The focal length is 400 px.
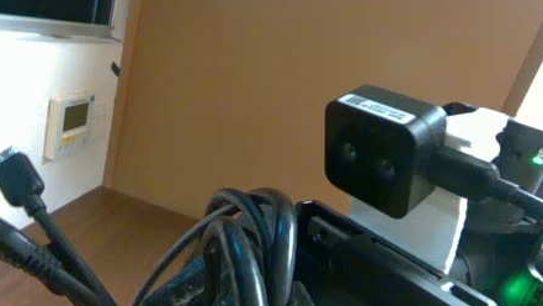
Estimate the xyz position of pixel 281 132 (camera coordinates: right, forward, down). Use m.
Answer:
(0.023, 0.933, -0.047)

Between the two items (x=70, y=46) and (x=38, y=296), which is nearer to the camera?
(x=38, y=296)

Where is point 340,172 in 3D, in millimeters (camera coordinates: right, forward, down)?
(30, 173, 8)

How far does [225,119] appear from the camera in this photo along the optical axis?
0.949 m

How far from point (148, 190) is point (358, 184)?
3.081ft

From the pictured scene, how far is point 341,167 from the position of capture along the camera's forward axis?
171mm

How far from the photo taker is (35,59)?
0.679 metres

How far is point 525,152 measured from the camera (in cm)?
20.2

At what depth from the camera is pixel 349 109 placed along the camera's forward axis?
0.158 metres

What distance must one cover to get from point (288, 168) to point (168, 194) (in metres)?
0.322

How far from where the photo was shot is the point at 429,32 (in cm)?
82.3

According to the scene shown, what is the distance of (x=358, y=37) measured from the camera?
0.851 meters

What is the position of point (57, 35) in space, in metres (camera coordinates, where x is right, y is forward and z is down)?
(-0.406, 0.759, -0.223)

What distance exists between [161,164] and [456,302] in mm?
932

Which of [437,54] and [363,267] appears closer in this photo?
[363,267]

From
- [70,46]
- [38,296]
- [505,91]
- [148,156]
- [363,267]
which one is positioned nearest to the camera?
[363,267]

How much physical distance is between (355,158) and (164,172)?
0.902 meters

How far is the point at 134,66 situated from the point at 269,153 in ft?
1.265

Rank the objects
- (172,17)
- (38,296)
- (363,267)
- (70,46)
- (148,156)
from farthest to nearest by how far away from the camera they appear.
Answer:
(148,156) → (172,17) → (70,46) → (38,296) → (363,267)

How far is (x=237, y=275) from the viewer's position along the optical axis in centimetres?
8.4

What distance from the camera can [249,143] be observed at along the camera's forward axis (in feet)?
3.124

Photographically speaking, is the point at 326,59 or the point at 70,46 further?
the point at 326,59

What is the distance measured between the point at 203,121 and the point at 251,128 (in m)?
0.119
